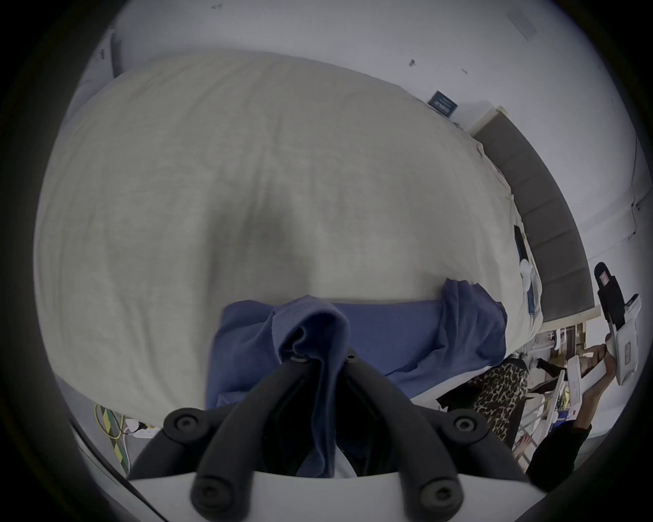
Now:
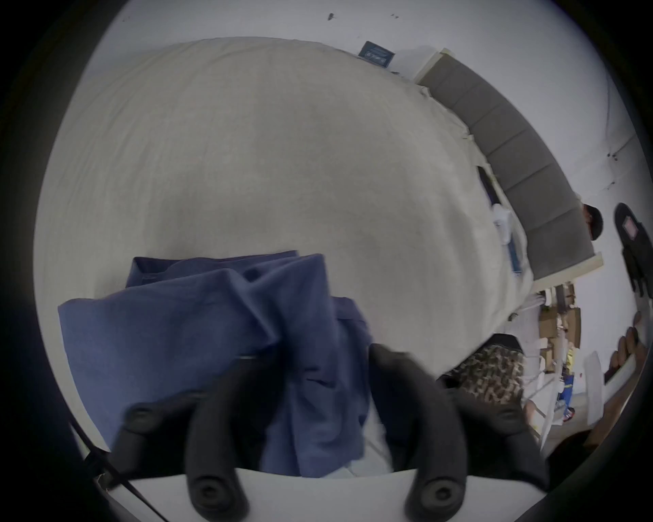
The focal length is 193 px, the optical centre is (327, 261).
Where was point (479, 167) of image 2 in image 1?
[515, 226]
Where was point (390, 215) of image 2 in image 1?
[468, 271]
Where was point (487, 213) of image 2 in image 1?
[516, 266]
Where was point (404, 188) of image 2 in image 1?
[474, 252]
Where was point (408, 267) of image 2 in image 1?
hidden
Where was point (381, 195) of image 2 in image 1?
[464, 258]
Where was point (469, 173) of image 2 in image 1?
[508, 231]
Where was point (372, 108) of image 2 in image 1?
[456, 181]
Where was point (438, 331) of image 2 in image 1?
hidden
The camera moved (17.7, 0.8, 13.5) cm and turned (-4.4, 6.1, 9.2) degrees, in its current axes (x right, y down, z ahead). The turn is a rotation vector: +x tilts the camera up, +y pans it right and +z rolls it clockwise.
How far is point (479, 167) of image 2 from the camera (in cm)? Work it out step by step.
Same point in image 1: (515, 226)
Lens distortion: too large to triangulate
Estimated depth: about 46.2 cm
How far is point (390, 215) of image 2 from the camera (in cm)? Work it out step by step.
Same point in image 1: (468, 271)
Lens distortion: too large to triangulate
Estimated depth: about 22.8 cm
